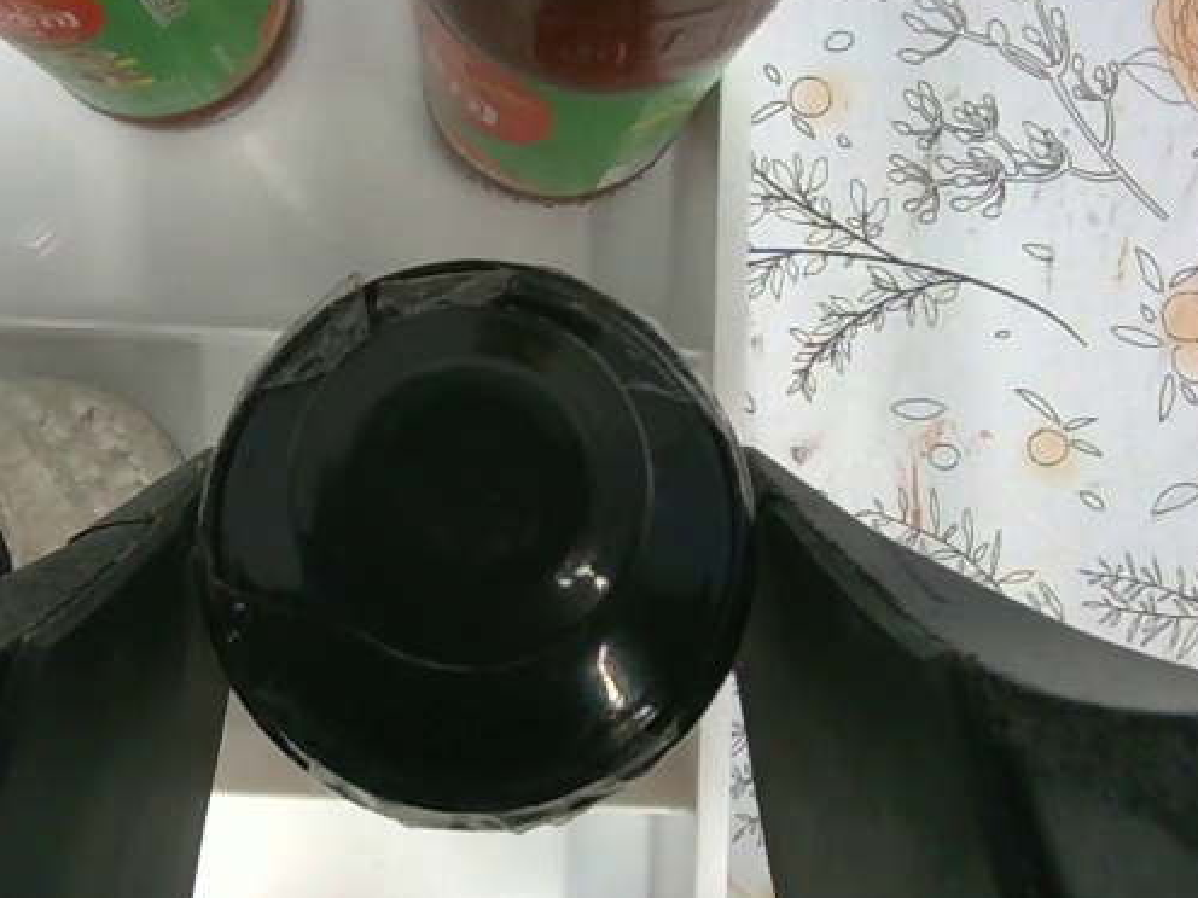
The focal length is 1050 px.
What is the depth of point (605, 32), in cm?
11.8
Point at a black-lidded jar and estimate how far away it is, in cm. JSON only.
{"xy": [472, 578], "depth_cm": 10.1}
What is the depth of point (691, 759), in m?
0.176
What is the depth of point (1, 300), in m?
0.217
